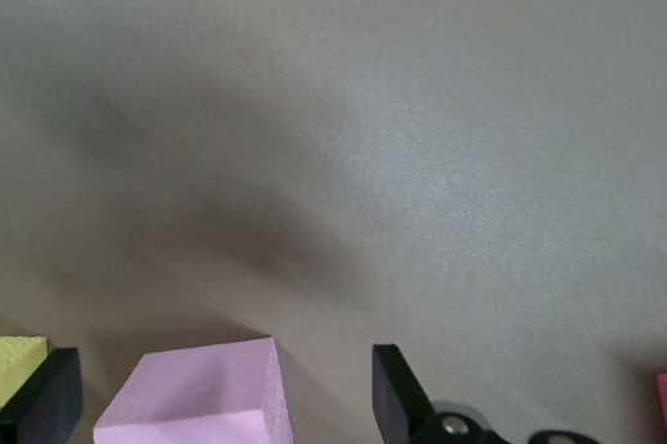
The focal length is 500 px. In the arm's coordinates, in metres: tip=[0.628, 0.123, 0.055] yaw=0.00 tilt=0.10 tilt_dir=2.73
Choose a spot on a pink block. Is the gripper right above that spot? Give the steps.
Pink block: pixel (195, 415)
Spot straight below the gripper: (246, 295)
Gap right in the image ~ -0.012 m
Gap up in the image ~ -0.025 m
Image right, in the arm's axes = (cos(yaw), sin(yaw)) = (cos(0.00), sin(0.00)) = (1.000, 0.000)
Image up, in the arm's axes = (-sin(yaw), cos(yaw)) = (0.000, 1.000)
Move = gap right * image right + gap up * image up = -0.012 * (1.000, 0.000) + (-0.025) * (0.000, 1.000) = (-0.012, -0.025) m
Goal = tip + move = (0.628, 0.123) + (-0.012, -0.025) = (0.616, 0.098) m
Distance to move = sqrt((-0.012)**2 + (-0.025)**2) = 0.028 m
Lined up (within 0.02 m)? 0.028 >= 0.02, so no
